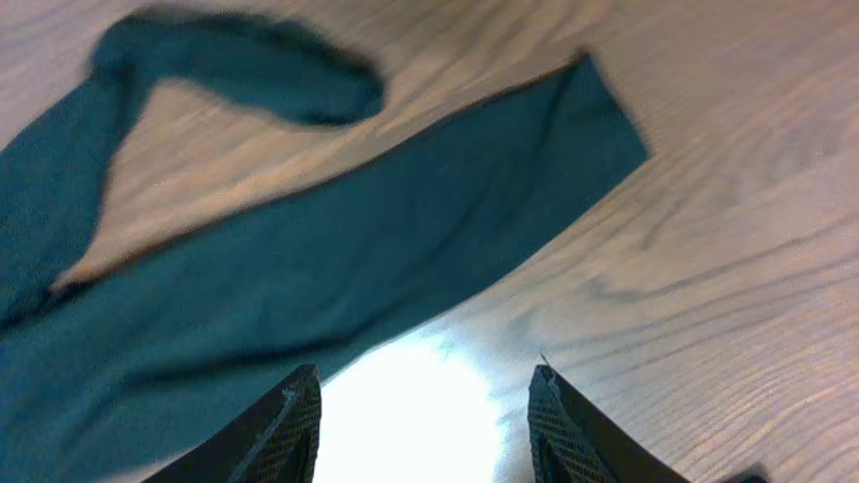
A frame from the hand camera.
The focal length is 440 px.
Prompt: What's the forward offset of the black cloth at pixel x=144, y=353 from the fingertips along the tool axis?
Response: 20.8cm

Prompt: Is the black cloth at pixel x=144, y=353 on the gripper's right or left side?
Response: left

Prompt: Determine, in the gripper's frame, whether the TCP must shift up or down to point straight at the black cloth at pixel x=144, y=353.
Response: down

